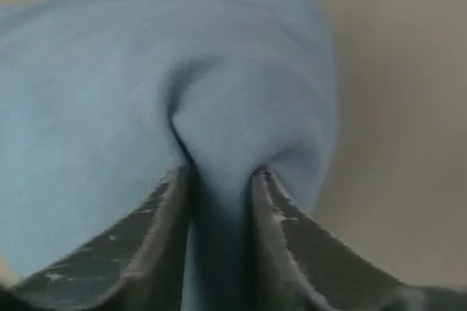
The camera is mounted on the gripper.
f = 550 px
left or right to line up w/ the cloth at pixel [171, 77]? Return JSON.
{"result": "left"}

Would the hand remain short of the cloth at pixel [171, 77] following a 5 centimeters forward move along its axis? Return JSON.
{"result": false}

